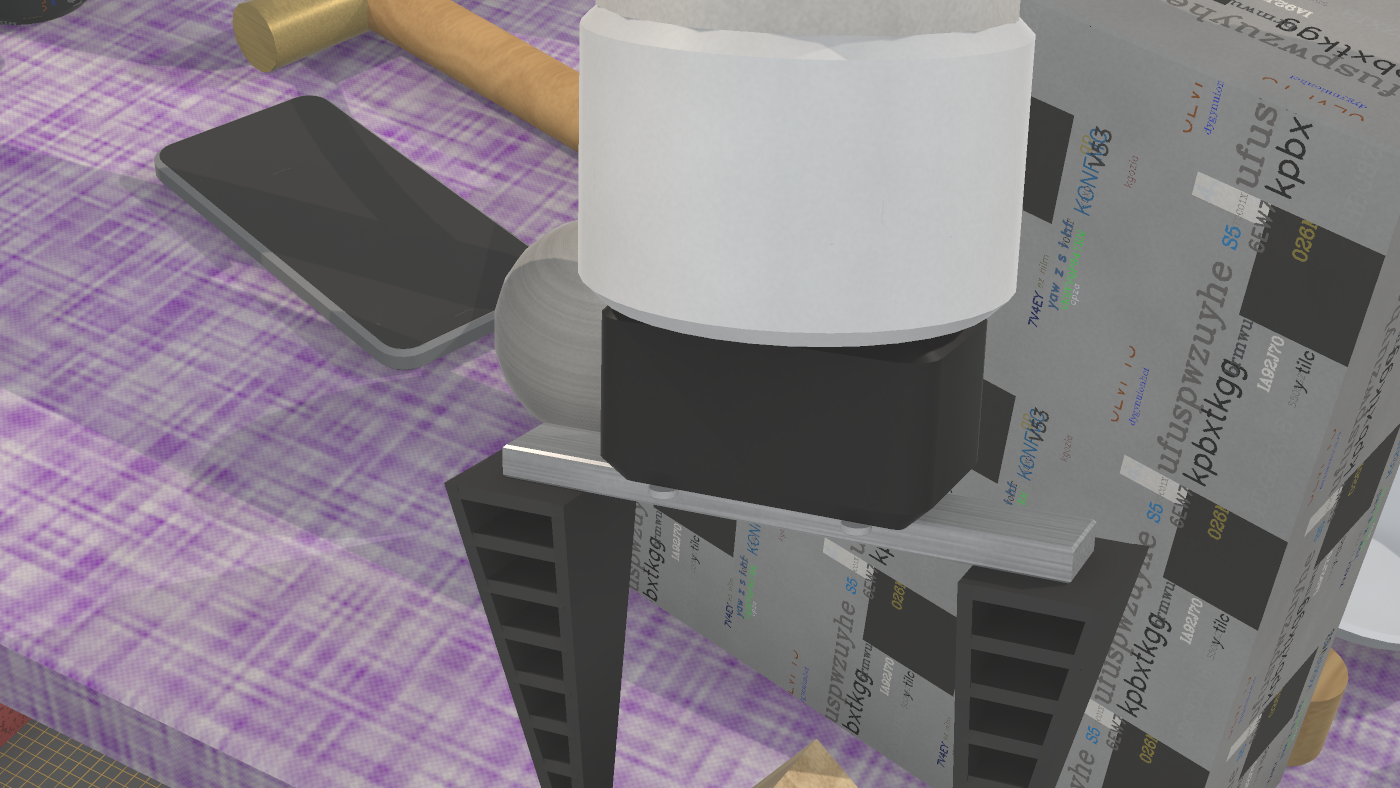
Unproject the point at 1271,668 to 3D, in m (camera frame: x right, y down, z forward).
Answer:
(0.125, 0.060, 0.439)

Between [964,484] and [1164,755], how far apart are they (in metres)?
0.07

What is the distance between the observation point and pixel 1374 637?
533mm

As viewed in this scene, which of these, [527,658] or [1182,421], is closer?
[527,658]

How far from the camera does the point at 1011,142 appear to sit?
30.2 cm

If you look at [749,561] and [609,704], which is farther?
[749,561]

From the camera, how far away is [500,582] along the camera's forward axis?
354 millimetres

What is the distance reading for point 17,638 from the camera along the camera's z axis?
20.77 inches

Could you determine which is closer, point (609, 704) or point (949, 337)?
point (949, 337)

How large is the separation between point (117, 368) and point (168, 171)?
0.10m

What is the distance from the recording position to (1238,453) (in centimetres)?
39.3

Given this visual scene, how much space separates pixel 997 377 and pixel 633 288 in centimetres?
14.4

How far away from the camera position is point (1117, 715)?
0.45 metres

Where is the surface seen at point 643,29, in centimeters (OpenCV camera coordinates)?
(-0.8, -5.3, 29.2)

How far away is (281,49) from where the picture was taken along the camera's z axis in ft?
2.43

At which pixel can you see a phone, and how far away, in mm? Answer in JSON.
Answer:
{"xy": [349, 227], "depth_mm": 666}

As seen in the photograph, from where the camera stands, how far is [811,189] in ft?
0.94

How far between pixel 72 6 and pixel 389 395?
0.858ft
